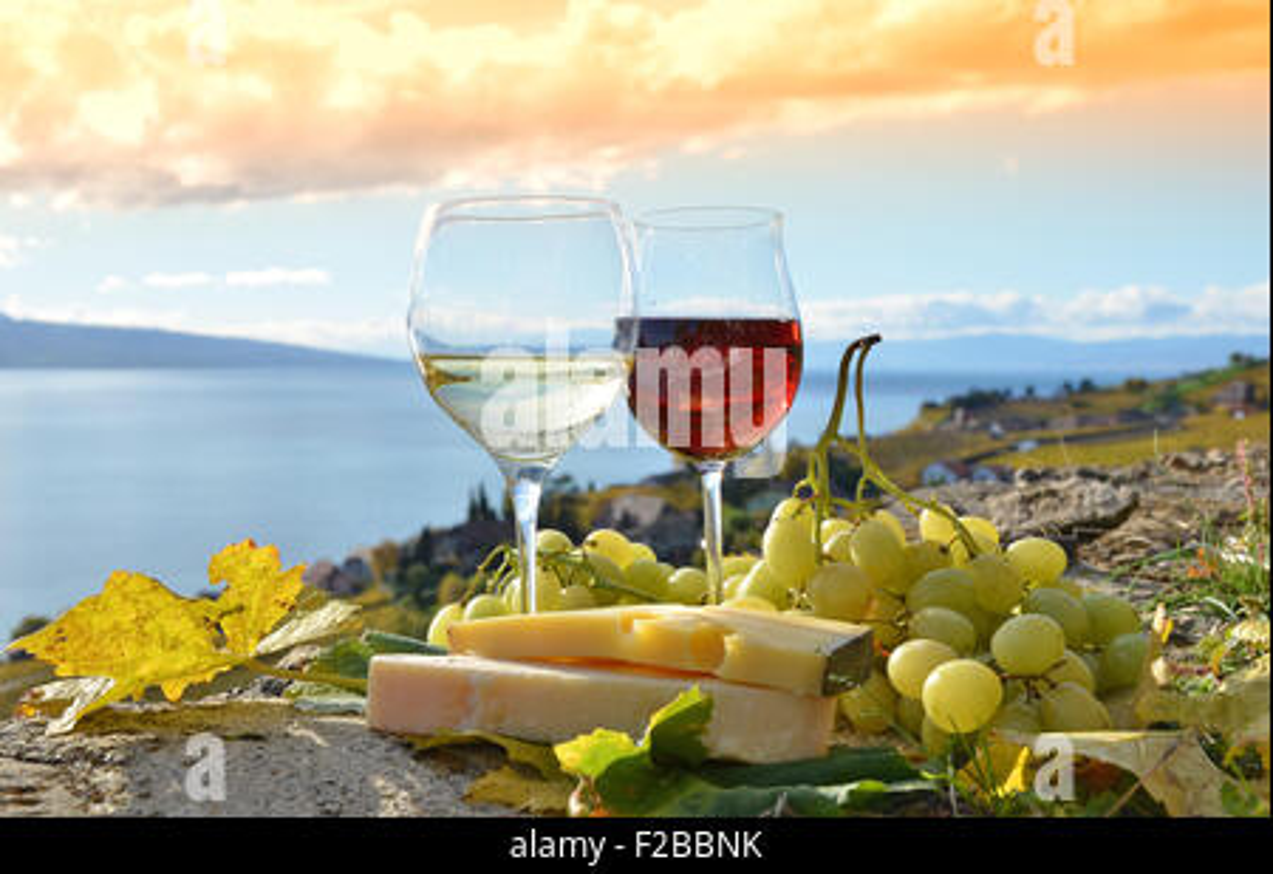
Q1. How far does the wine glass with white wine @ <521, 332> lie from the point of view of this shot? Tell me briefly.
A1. 0.701 meters from the camera.

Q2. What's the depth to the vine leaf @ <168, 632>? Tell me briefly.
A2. Estimated at 0.719 meters.

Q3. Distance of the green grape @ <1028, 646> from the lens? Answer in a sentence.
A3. It's roughly 0.677 meters from the lens.

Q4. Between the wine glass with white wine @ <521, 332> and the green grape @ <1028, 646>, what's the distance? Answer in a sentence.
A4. I'd say 0.195 meters.

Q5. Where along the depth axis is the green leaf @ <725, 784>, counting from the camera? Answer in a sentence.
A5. It's 0.628 meters away.

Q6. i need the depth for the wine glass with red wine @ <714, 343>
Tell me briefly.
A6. Approximately 0.787 meters.

